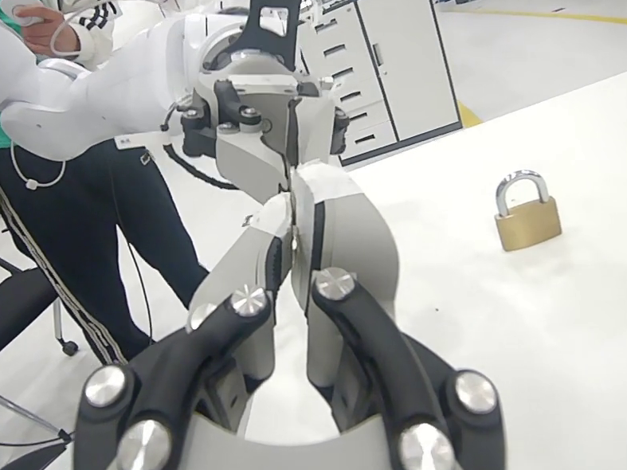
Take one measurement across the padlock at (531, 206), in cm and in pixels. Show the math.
Physical size ≈ 4.4 cm
Opposite edges: (495, 217), (555, 200)
Apparent size = √((555 - 495)² + (217 - 200)²) = 62 px
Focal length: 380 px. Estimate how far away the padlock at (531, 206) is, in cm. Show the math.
Depth = focal length × physical size / apparent size = 380 × 4.4 / 62 = 27.0 cm
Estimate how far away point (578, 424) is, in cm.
17.6
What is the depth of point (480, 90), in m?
2.555
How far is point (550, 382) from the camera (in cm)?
19.9
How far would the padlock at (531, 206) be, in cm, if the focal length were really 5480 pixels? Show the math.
Depth = focal length × physical size / apparent size = 5480 × 4.4 / 62 = 388.9 cm
